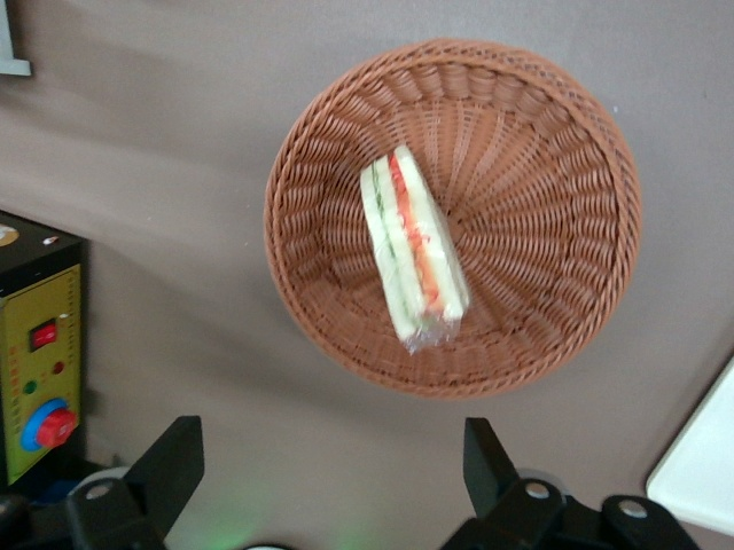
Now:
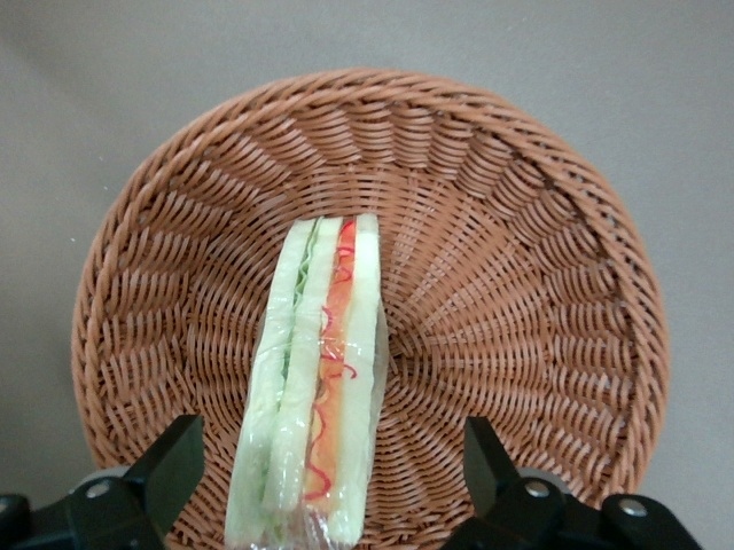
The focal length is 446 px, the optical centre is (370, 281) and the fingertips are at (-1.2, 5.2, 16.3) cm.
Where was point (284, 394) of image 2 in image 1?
[397, 263]
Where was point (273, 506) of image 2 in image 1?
[414, 315]
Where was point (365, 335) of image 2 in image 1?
[426, 216]
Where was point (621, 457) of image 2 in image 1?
[613, 272]
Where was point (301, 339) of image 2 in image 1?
[393, 234]
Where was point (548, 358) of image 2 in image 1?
[568, 214]
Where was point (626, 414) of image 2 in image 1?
[615, 244]
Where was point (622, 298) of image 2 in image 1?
[608, 167]
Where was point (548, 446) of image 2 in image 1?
[572, 273]
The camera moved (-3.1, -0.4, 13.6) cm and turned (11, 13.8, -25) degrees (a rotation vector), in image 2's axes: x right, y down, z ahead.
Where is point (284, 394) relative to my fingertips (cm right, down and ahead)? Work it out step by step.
Match in image 1: (397, 263)
Lens distortion: small
Without the rotation = (397, 263) rotated by (-11, -13.8, 25) degrees = (278, 337)
Parallax in y = 337 - 394 = -57 px
Pixels from centre = 337 - 281 = 56 px
Depth = (focal length * move down - pixels from centre * move ahead) / parallax = (446 * (-0.4) - 56 * 13.6) / (-57) = (-178.4 - 761.6) / (-57) = -940 / (-57) = 16.5 cm
Right of the camera = (x - centre x) * depth / focal length = (284 - 370) * 16.5 / 446 = -3.2 cm
Down from the camera = (y - centre y) * depth / focal length = (394 - 281) * 16.5 / 446 = 4.2 cm
Offset = (right, down, depth) - fingertips = (-3.2, 4.2, 16.5) - (-1.2, 5.2, 16.3) = (-2.0, -1.0, 0.2) cm
If I closed now, would that point be between the fingertips? yes
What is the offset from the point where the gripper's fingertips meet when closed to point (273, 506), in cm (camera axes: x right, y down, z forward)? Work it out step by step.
Match in image 1: (414, 315)
Lens distortion: small
Without the rotation = (414, 315) rotated by (-11, -13.8, 25) degrees = (270, 394)
Parallax in y = 394 - 506 = -112 px
Pixels from centre = 394 - 281 = 113 px
Depth = (focal length * move down - pixels from centre * move ahead) / parallax = (446 * (-0.4) - 113 * 13.6) / (-112) = (-178.4 - 1536.8) / (-112) = -1715.2 / (-112) = 15.3 cm
Right of the camera = (x - centre x) * depth / focal length = (273 - 370) * 15.3 / 446 = -3.3 cm
Down from the camera = (y - centre y) * depth / focal length = (506 - 281) * 15.3 / 446 = 7.7 cm
Offset = (right, down, depth) - fingertips = (-3.3, 7.7, 15.3) - (-1.2, 5.2, 16.3) = (-2.1, 2.5, -1.0) cm
If I closed now, would that point be between the fingertips? no
